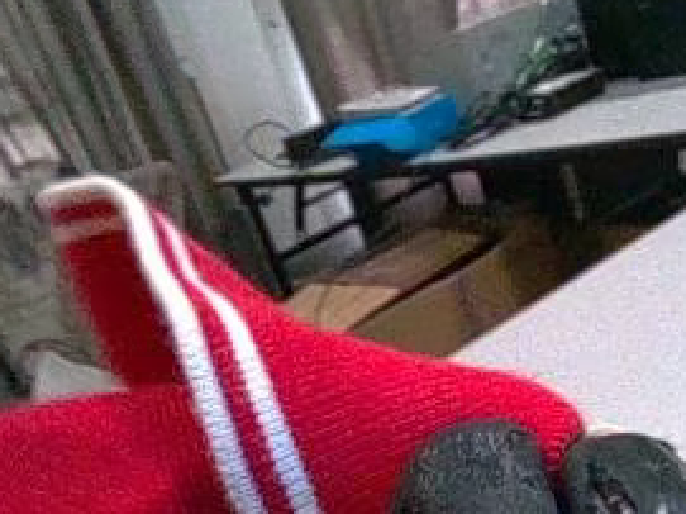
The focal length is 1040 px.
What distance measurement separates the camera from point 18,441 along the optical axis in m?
0.11

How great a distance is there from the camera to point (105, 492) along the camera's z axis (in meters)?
0.11

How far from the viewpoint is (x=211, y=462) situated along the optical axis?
0.11 metres

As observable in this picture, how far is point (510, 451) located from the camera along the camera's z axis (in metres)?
0.08

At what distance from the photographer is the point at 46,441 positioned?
109 millimetres

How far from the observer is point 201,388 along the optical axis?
0.10 meters

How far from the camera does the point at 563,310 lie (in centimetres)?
86.0

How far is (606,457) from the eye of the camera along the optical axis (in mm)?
83

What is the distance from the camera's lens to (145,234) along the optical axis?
0.11m
